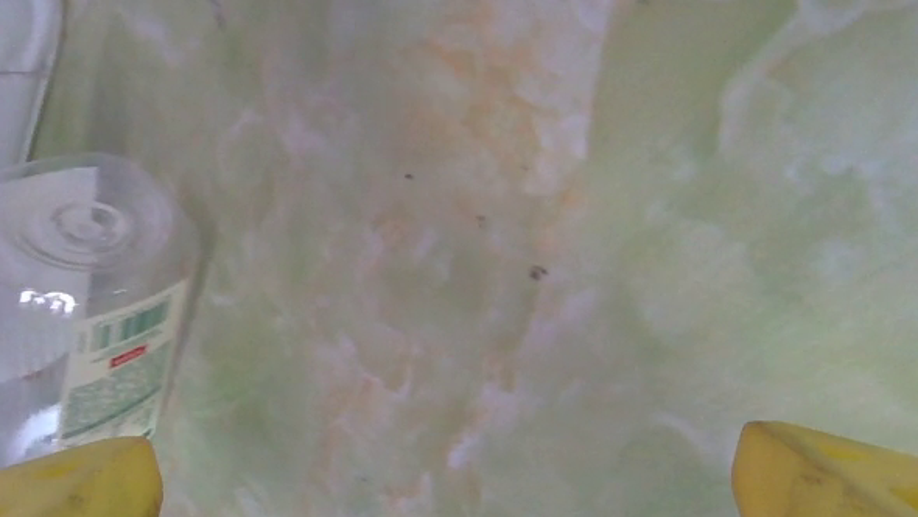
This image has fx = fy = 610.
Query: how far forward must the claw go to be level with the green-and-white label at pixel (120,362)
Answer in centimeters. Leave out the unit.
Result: 9.2
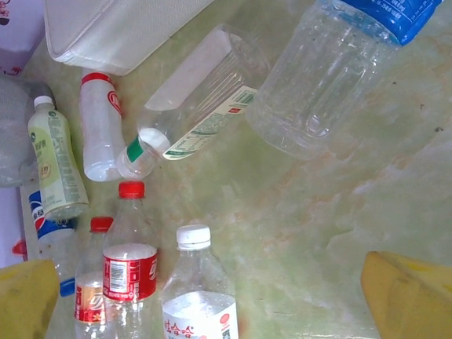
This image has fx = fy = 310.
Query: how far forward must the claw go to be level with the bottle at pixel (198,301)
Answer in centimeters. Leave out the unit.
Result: 11.9
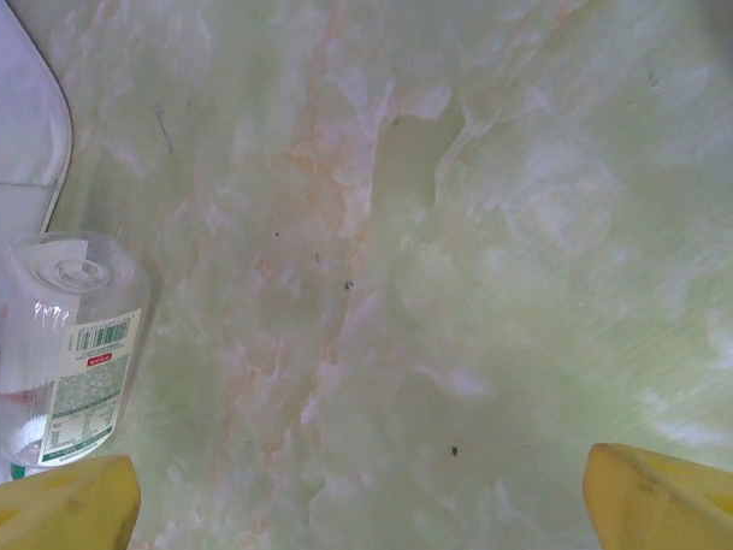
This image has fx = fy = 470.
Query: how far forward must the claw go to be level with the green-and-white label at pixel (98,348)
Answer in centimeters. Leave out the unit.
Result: 12.8
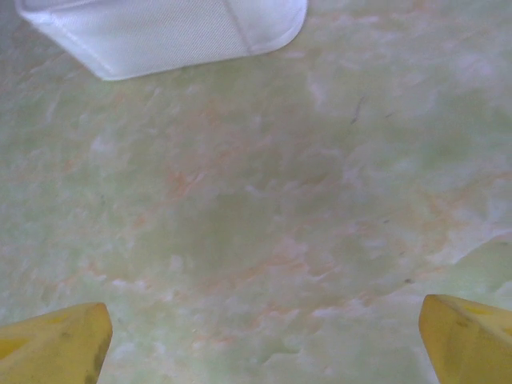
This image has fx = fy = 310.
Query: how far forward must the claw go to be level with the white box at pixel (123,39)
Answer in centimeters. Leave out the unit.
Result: 24.3
